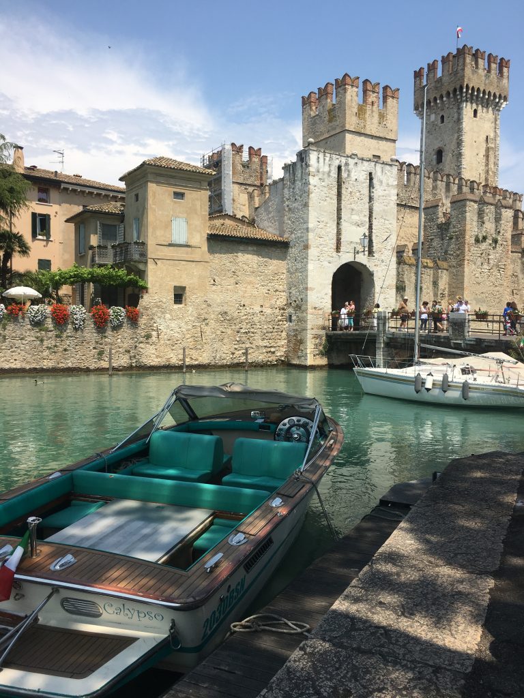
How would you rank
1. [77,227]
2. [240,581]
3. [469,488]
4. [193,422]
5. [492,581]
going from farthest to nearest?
[77,227] → [193,422] → [469,488] → [240,581] → [492,581]

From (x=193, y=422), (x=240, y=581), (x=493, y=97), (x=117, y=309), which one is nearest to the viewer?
(x=240, y=581)

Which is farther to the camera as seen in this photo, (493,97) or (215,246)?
(493,97)

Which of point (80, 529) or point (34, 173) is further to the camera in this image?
point (34, 173)

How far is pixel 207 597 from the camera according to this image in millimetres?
3836

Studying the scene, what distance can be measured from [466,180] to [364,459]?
34519 mm

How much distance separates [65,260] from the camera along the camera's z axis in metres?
35.3

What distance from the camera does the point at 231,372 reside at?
29.3 m

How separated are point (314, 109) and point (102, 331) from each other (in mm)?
22178

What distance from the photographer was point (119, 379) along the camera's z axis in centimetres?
2533

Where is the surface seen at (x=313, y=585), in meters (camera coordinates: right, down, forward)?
(0.44, 2.03, 5.00)

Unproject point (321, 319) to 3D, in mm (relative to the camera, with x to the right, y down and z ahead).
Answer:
(3246, -1614, 31656)

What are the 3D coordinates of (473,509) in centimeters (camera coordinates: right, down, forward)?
(183, 139, 502)

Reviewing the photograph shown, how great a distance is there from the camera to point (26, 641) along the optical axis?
374 centimetres

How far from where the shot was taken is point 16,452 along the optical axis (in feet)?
39.3

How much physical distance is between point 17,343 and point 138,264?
6801mm

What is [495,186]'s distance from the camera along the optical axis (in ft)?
146

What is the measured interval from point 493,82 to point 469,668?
5370cm

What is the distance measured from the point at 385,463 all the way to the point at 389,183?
2528 centimetres

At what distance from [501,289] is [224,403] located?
35.1 meters

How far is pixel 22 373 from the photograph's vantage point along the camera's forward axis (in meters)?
25.8

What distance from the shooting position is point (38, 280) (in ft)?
99.2

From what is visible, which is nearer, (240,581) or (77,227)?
(240,581)
